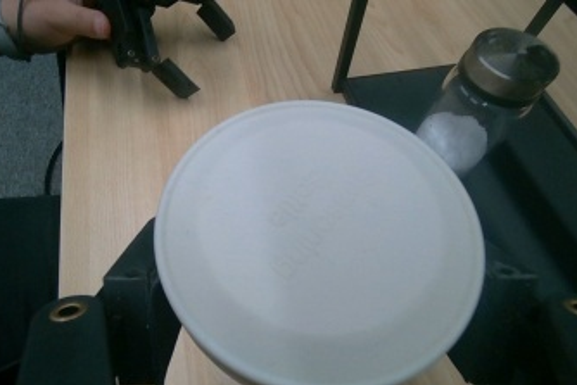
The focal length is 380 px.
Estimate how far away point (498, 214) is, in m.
0.291
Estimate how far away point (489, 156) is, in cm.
32.0
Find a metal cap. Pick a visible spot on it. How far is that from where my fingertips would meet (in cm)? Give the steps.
Where the fingertips would meet: at (291, 229), depth ≈ 11.2 cm
Metal cap: at (510, 64), depth ≈ 22.3 cm
Forward = object depth - fingertip depth = 22.3 - 11.2 = 11.1 cm
Right of the fingertips ≈ 14.0 cm
Down from the fingertips ≈ -9.2 cm
Straight-line distance = √(forward² + right² + down²) = √(11.1² + 14.0² + (-9.2)²) = 20.1 cm
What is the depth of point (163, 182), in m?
0.304
